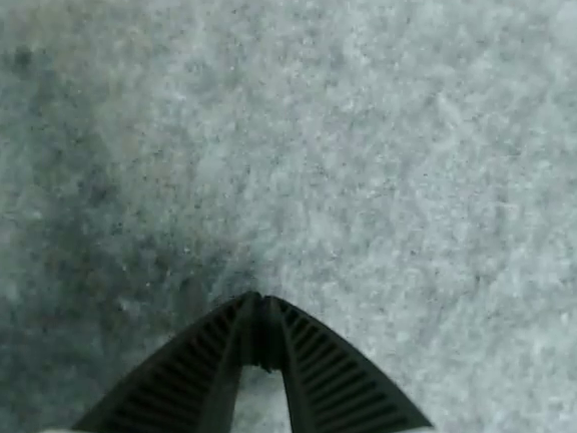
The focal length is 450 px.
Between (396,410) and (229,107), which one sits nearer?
(396,410)

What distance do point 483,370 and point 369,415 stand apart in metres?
0.067

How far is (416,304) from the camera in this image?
138mm

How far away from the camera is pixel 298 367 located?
0.098 m

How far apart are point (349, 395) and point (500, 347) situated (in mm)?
70

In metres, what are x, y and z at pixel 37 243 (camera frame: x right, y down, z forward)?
(-0.076, 0.008, 0.138)

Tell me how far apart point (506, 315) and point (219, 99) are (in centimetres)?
11.3

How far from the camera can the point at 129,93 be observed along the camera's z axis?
148 millimetres

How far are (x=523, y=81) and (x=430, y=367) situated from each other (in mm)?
100

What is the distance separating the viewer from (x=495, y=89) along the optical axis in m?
0.152

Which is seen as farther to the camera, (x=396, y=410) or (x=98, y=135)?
(x=98, y=135)

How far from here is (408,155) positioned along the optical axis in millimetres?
147

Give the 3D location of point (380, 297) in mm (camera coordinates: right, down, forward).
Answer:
(28, 25, 138)

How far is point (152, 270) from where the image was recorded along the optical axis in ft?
0.451

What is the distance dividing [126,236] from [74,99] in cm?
4.8

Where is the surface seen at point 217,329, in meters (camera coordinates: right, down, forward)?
(-0.017, 0.027, 0.109)

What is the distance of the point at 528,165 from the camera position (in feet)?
0.483

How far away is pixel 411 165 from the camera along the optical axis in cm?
14.6

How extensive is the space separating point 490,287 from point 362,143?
0.060m

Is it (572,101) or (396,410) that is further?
(572,101)

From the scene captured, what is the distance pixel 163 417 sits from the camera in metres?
0.083
